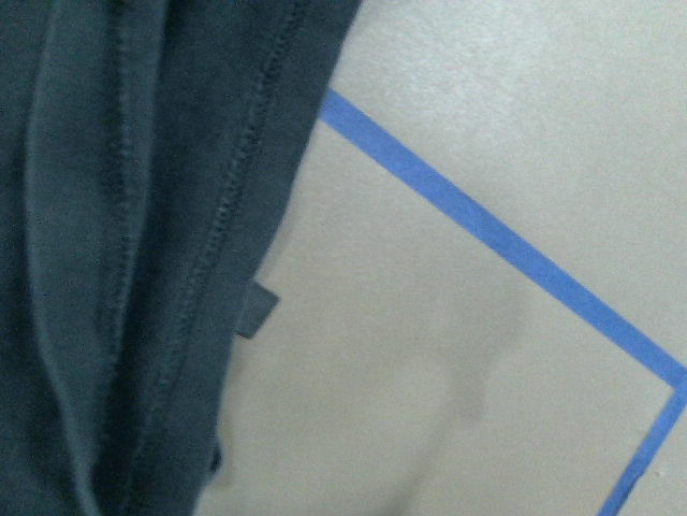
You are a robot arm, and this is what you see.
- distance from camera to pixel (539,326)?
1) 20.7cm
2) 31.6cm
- 1) 20.7cm
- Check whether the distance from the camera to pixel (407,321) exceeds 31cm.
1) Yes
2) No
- 2) No
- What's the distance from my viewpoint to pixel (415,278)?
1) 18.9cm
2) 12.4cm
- 1) 18.9cm
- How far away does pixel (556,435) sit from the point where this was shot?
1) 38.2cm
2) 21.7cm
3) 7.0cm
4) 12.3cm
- 2) 21.7cm
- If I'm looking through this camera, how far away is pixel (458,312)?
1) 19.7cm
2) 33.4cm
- 1) 19.7cm
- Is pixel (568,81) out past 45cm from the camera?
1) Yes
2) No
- 2) No
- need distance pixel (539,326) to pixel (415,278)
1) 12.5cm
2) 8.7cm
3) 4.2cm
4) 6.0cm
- 4) 6.0cm
